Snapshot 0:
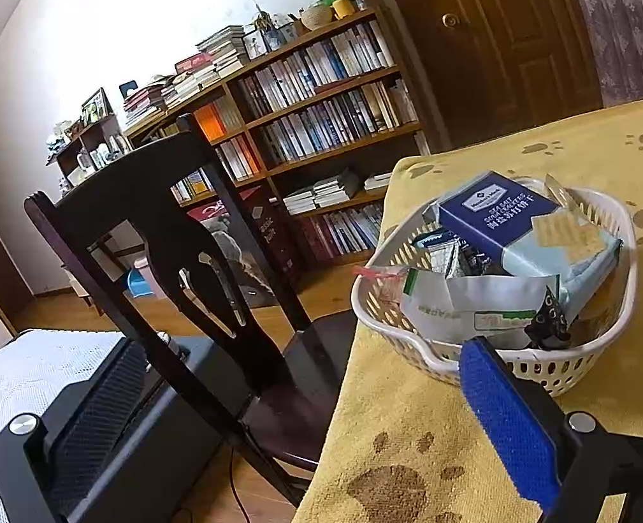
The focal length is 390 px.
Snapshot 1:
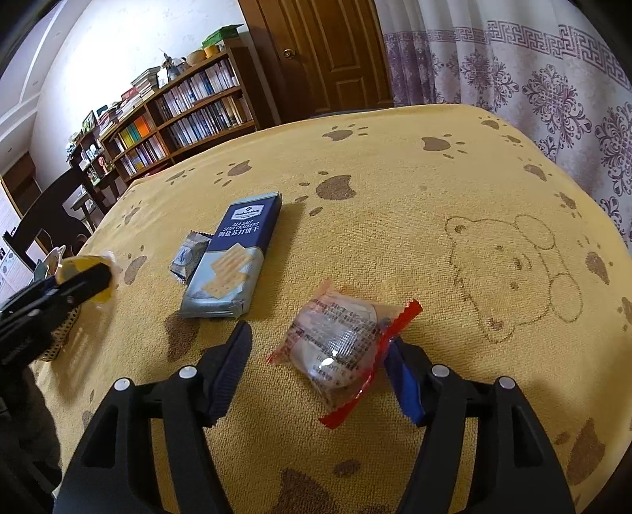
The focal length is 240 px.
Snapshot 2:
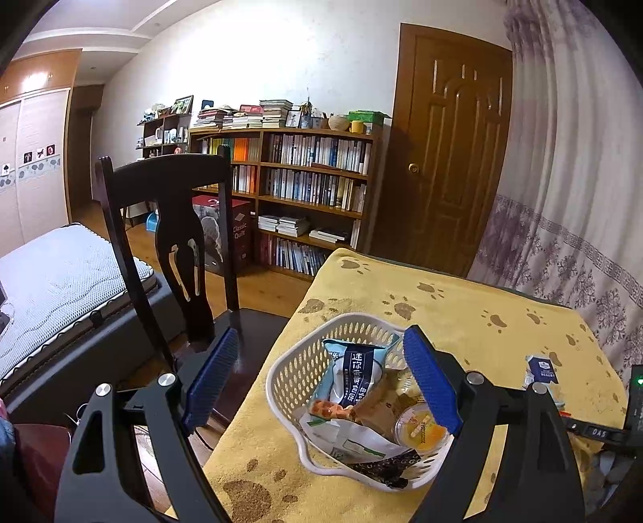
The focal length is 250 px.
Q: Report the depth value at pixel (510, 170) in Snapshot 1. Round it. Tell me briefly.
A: Approximately 17 cm.
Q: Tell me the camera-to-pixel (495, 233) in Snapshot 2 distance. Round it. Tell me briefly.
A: I'd estimate 120 cm.
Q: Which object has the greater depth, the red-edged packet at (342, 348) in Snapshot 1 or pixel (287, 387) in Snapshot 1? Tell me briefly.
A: Pixel (287, 387) in Snapshot 1 sits farther back.
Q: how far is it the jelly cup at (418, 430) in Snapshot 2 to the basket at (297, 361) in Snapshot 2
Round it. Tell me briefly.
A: 12 cm
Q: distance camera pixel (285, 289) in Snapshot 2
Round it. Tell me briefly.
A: 174 cm from the camera.
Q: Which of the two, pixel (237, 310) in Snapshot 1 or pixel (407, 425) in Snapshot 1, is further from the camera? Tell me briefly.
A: Pixel (237, 310) in Snapshot 1 is further.
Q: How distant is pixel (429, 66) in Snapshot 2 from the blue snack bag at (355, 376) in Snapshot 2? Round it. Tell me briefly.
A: Looks like 187 cm.
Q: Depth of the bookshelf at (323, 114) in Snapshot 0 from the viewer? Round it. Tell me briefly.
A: The depth is 168 cm.
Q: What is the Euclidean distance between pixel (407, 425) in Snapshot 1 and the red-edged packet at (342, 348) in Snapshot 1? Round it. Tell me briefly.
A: roughly 5 cm
